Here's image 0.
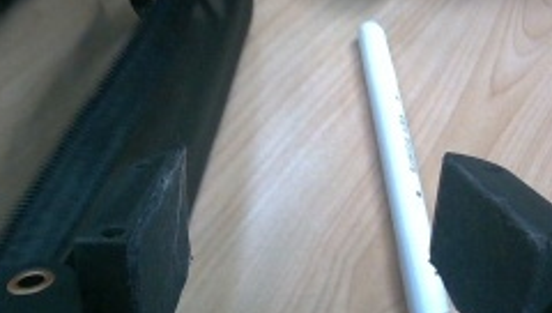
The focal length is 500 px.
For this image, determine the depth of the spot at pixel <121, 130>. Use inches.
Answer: The spot at pixel <121, 130> appears at a camera distance of 4.8 inches.
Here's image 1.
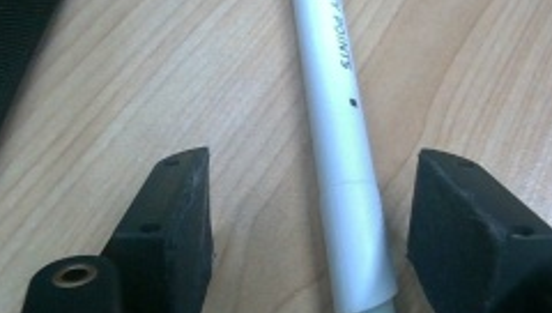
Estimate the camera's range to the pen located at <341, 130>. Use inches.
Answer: The depth at the pen located at <341, 130> is 4.4 inches.
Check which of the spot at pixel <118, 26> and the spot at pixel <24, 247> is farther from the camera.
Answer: Between the spot at pixel <118, 26> and the spot at pixel <24, 247>, the more distant from the lens is the spot at pixel <118, 26>.
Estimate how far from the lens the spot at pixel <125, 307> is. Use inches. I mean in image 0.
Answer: Judging by eye, the spot at pixel <125, 307> is 2.8 inches from the camera.
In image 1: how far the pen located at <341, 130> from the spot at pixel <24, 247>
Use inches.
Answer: The pen located at <341, 130> and the spot at pixel <24, 247> are 3.0 inches apart.
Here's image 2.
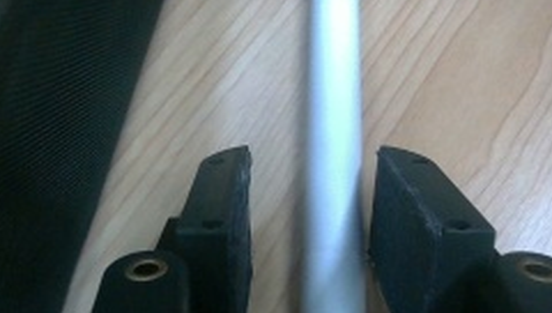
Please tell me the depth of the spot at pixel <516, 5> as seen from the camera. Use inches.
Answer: Looking through the camera, the spot at pixel <516, 5> is about 5.4 inches away.
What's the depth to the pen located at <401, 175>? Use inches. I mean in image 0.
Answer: The distance between the lens and the pen located at <401, 175> is 7.4 inches.
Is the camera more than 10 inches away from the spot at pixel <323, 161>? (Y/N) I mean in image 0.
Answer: N
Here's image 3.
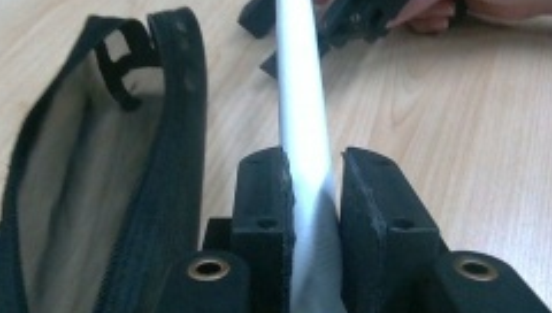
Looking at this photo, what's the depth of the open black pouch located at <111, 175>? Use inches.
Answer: The depth at the open black pouch located at <111, 175> is 11.0 inches.
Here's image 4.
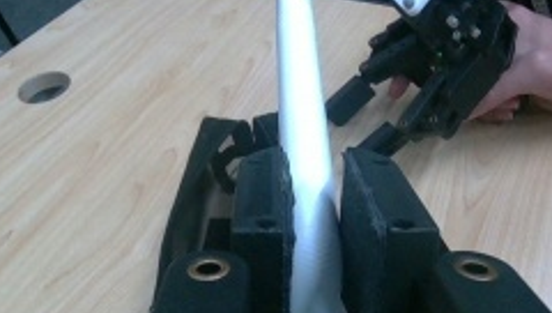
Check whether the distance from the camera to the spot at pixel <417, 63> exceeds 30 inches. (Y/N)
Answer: N
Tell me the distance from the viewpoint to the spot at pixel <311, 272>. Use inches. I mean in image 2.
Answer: The range from the camera to the spot at pixel <311, 272> is 3.5 inches.
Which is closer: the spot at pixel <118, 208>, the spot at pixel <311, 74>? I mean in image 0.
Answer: Comparing the spot at pixel <118, 208> with the spot at pixel <311, 74>, the nearer to the camera is the spot at pixel <118, 208>.
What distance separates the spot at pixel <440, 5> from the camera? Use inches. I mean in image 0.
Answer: The depth at the spot at pixel <440, 5> is 10.3 inches.
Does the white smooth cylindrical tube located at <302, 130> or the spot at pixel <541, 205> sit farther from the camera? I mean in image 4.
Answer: Of the white smooth cylindrical tube located at <302, 130> and the spot at pixel <541, 205>, the more remote from the camera is the spot at pixel <541, 205>.
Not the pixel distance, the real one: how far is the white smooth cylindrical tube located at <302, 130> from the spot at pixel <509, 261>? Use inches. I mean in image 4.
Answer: The direct distance between the white smooth cylindrical tube located at <302, 130> and the spot at pixel <509, 261> works out to 9.2 inches.
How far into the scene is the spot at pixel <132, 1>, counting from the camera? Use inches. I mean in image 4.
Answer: The z-distance from the camera to the spot at pixel <132, 1> is 22.8 inches.
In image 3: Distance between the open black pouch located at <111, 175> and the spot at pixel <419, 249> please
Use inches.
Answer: Straight-line distance, the open black pouch located at <111, 175> to the spot at pixel <419, 249>: 9.2 inches.
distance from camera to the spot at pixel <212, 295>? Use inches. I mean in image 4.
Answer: The camera is separated from the spot at pixel <212, 295> by 2.6 inches.
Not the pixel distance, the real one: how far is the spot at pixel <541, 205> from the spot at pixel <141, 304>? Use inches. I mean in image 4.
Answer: Measured in 3D, the distance from the spot at pixel <541, 205> to the spot at pixel <141, 304> is 10.6 inches.
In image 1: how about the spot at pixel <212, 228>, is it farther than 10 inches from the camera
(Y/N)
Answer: N
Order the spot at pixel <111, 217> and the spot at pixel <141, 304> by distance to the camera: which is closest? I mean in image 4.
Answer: From the camera's viewpoint, the closer of the spot at pixel <111, 217> and the spot at pixel <141, 304> is the spot at pixel <141, 304>.
